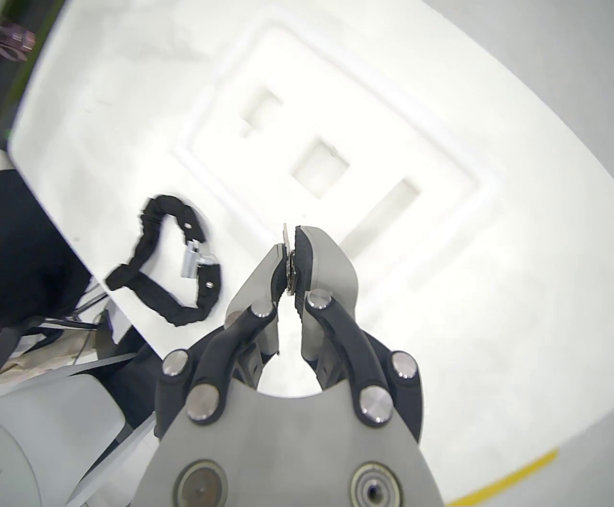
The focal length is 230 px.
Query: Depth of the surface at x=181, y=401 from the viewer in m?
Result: About 0.06 metres.
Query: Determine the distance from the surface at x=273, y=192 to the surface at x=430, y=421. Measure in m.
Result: About 0.37 metres.
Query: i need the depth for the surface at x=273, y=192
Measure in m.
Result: About 0.30 metres.
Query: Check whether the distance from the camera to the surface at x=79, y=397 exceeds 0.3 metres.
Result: Yes.
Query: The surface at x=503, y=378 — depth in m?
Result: About 0.25 metres.
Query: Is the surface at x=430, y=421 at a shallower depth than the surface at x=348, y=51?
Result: No.
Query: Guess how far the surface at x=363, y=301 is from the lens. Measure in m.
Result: About 0.29 metres.
